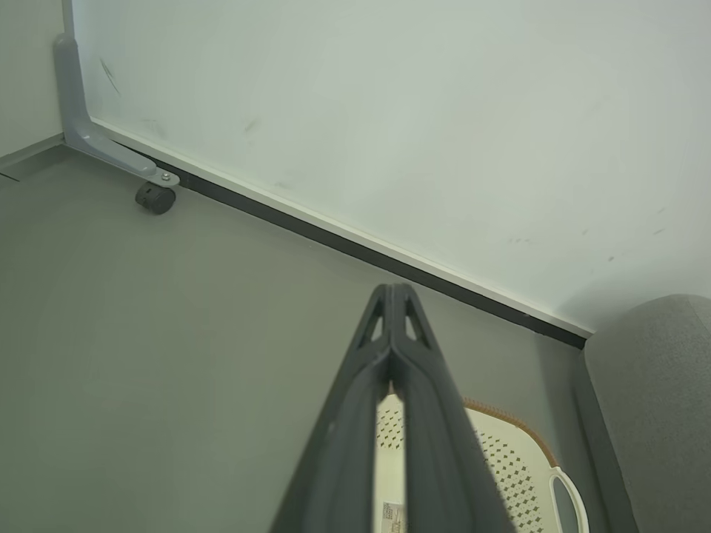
Query: At what distance from the camera does point (x=155, y=106) appear (millimeters)? Answer in a sentence.
Result: Seen from the camera, point (x=155, y=106) lies at a depth of 675 millimeters.
Query: Find the depth of point (x=667, y=275). Answer in millimeters. Answer in a sentence.
Result: Point (x=667, y=275) appears at a camera distance of 676 millimeters.
Query: What's the spatial distance between point (x=494, y=153) and point (x=155, y=106) (millimeters)? Answer in a sentence.
Result: Point (x=494, y=153) and point (x=155, y=106) are 612 millimeters apart.
Query: depth of point (x=494, y=153)
Answer in millimeters. Answer in a sentence.
Result: From the lens, point (x=494, y=153) is about 609 millimeters away.
Query: Can you tell how far point (x=139, y=221) is from the camera (millimeters)? Answer in a sentence.
Result: Point (x=139, y=221) sits 668 millimeters from the camera.
Query: is point (x=105, y=243) closer than 1000 millimeters to the camera
Result: Yes.
Query: Where along the depth axis is point (x=75, y=261), counting from the camera (millimeters)? Answer in a sentence.
Result: From where the picture was taken, point (x=75, y=261) is about 573 millimeters away.
